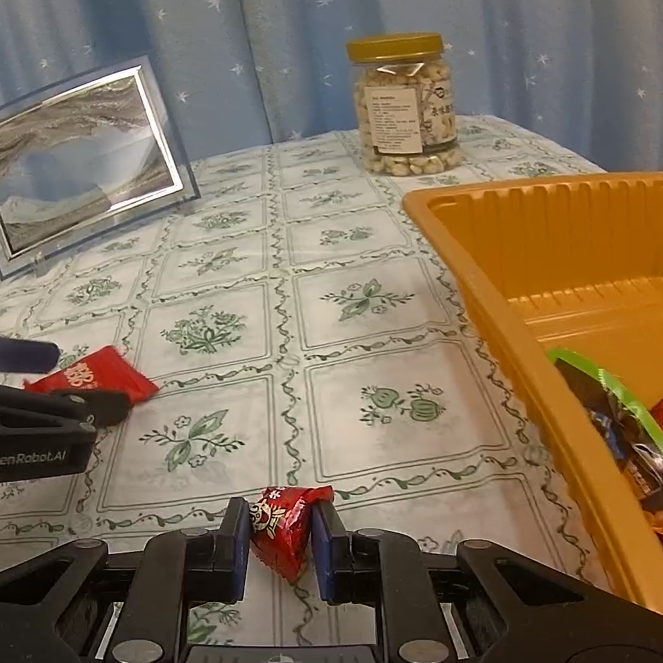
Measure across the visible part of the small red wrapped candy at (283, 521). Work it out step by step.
Real size ≈ 2.5 cm
Edges: (265, 564), (298, 487)
Size in pixels = √((298 - 265)² + (564 - 487)²) = 84 px
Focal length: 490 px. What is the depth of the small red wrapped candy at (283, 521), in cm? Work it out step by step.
Depth = focal length × real size / size in pixels = 490 × 2.5 / 84 = 14.6 cm
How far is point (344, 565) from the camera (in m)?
0.094
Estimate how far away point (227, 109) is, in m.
0.590
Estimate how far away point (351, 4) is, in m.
0.547
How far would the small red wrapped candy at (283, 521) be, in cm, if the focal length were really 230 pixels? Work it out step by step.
Depth = focal length × real size / size in pixels = 230 × 2.5 / 84 = 6.8 cm
